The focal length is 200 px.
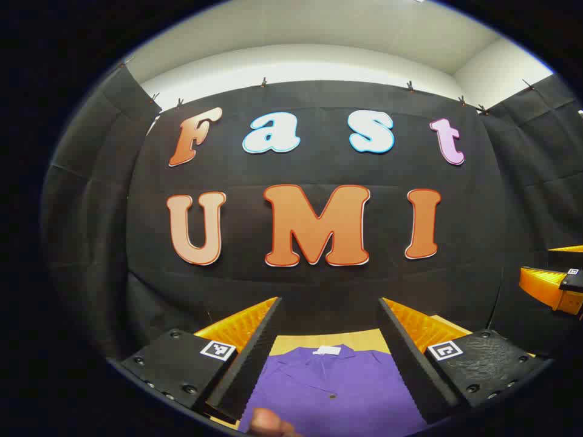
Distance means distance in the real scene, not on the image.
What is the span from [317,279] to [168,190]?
2.893 feet

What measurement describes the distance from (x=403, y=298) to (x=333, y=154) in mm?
764

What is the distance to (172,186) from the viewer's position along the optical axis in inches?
34.06

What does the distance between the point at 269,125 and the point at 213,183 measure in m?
0.406

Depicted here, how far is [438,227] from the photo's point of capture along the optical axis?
0.657 m

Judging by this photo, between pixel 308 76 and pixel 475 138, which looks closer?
pixel 475 138

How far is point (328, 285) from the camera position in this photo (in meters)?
0.712

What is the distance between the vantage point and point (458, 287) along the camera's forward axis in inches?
24.08

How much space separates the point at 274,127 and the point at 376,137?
472 mm

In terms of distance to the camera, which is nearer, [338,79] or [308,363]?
[308,363]

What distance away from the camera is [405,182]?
2.283ft

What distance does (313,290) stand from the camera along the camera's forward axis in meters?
0.724

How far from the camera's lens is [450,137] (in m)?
0.683

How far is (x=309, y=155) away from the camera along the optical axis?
77.6 cm

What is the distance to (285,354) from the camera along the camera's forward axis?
0.602 m

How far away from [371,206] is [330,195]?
16.9 cm

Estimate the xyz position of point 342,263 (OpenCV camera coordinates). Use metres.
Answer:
(0.189, 0.195, 0.693)

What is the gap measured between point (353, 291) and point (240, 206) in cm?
60.0

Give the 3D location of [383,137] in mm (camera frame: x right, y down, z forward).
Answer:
(399, -426, 739)

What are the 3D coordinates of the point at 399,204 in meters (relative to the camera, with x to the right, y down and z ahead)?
(0.432, -0.068, 0.691)
